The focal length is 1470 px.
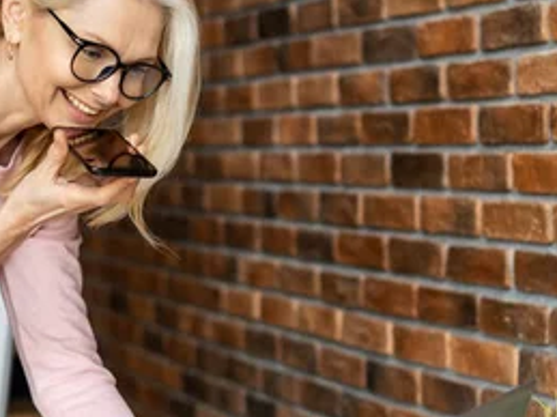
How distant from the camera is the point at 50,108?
180cm

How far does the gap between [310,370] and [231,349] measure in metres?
0.44

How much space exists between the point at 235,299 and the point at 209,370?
0.87 feet

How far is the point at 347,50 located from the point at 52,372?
999mm

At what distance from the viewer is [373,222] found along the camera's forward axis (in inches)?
104

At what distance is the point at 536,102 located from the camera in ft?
7.03

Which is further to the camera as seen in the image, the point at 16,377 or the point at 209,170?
the point at 16,377

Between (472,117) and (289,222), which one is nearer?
(472,117)

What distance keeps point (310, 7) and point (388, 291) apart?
0.62 metres

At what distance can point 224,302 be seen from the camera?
334cm

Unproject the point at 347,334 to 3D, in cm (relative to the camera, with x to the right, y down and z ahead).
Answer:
(13, 24, 275)

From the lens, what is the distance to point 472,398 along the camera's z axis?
234 cm

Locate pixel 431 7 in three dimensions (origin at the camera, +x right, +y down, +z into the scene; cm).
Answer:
(25, -33, 242)

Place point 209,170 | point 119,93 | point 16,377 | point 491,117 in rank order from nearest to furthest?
1. point 119,93
2. point 491,117
3. point 209,170
4. point 16,377

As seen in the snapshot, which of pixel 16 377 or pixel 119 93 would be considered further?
pixel 16 377

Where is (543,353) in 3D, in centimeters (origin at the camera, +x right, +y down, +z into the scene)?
(39, 21, 215)

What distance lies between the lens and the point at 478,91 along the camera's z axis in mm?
2296

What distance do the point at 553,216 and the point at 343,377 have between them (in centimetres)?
78

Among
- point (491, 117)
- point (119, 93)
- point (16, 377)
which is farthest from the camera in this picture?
point (16, 377)

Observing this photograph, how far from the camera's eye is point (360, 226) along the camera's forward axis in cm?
270

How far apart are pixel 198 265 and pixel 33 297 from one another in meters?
1.51

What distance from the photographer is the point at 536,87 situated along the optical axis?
84.2 inches

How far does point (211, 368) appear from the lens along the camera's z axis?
3445 mm
